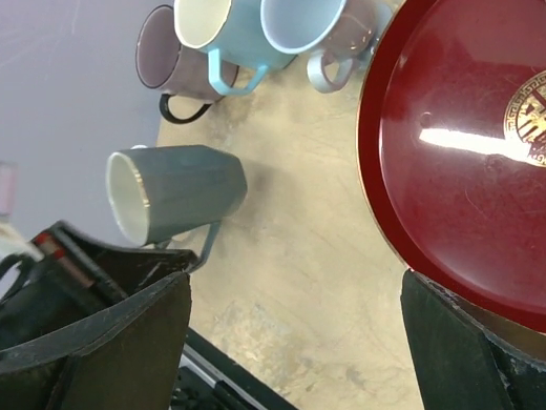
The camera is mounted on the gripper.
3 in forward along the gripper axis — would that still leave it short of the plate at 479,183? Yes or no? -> yes
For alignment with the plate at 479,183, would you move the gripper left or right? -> The plate at 479,183? right.
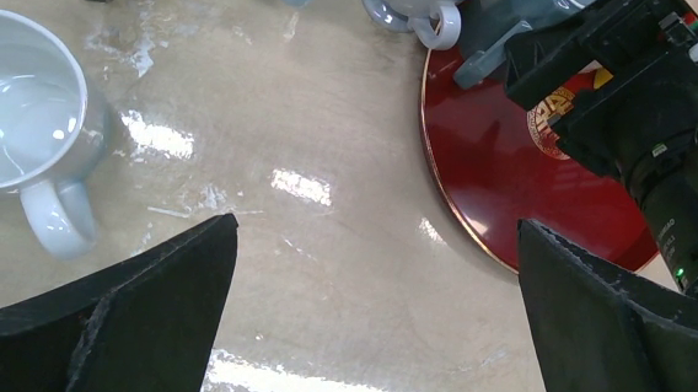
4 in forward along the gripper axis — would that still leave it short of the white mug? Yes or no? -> yes
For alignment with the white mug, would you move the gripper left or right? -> The white mug? left.
